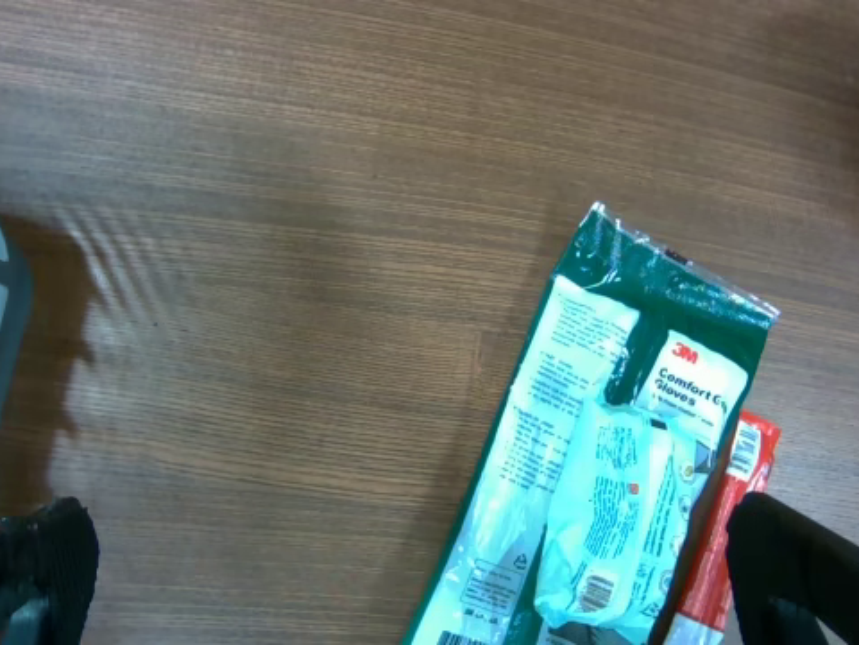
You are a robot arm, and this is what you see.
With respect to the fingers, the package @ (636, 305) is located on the right.
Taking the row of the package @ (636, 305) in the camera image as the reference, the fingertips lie below it.
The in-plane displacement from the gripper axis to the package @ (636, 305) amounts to 4.7 inches right and 2.4 inches down.
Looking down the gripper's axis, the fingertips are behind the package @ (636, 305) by 8.9 inches.
